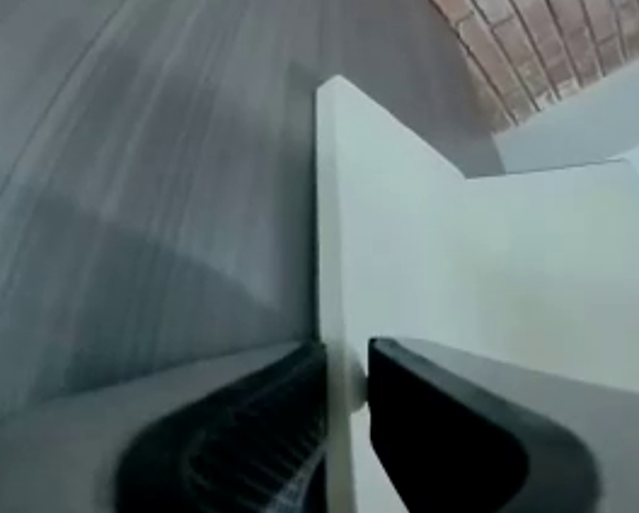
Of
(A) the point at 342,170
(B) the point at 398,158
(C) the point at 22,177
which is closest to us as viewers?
(C) the point at 22,177

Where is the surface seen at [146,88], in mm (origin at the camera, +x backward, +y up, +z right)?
(-95, 47, -52)

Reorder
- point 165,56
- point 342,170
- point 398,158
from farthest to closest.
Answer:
point 398,158
point 342,170
point 165,56

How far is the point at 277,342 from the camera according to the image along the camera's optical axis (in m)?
0.108

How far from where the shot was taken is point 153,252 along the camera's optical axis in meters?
0.088

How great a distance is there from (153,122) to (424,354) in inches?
3.89

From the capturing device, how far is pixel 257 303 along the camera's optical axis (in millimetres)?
107

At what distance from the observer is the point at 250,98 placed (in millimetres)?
127

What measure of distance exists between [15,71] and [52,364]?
0.067 meters

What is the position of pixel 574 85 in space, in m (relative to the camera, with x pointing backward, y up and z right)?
(-0.656, 0.368, 0.590)

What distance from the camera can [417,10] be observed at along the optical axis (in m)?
0.398

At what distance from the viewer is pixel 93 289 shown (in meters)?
0.075

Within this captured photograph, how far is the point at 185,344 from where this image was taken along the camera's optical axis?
0.289ft

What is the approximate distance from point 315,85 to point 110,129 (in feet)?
0.345

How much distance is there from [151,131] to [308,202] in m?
0.063

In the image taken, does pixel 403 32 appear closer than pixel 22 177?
No

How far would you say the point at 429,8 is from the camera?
0.464 metres

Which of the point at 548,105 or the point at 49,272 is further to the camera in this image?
the point at 548,105

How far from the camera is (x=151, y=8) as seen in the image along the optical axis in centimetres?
10.0

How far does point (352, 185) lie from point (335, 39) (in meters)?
0.112

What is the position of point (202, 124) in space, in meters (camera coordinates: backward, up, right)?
(-0.107, 0.040, -0.038)

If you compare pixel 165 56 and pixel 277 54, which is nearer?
pixel 165 56

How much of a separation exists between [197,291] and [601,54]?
0.898 meters
